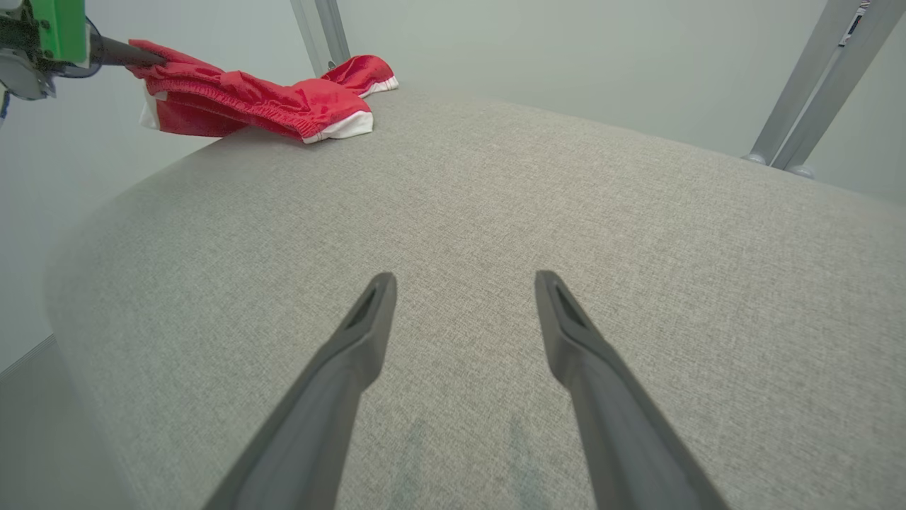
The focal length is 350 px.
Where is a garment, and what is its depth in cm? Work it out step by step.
Position in the image: (269, 99)
Opposite edges: (145, 86), (364, 101)
Apparent span = sqrt((364 - 145)**2 + (101 - 86)**2) = 220 px
Actual span ~ 22.8 cm
Distance = focal length * actual span / apparent span = 350 * 22.8 / 220 = 36.3 cm
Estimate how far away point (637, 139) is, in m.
0.34
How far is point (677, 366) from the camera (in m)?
0.18
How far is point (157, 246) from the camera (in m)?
0.30
